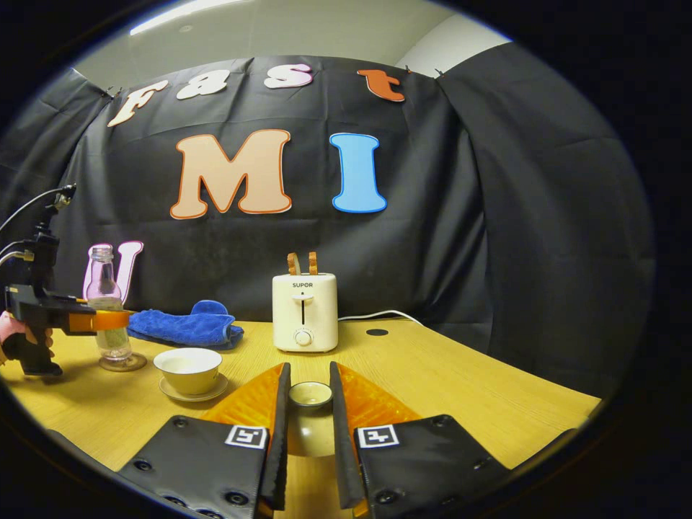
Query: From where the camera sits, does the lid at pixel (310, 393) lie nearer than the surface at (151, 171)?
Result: yes
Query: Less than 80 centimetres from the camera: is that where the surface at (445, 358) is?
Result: yes
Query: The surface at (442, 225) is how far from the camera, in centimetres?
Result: ~65 centimetres
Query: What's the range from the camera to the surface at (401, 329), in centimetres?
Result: ~56 centimetres
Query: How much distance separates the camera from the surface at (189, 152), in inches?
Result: ~22 inches
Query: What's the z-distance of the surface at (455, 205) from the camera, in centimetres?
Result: ~64 centimetres
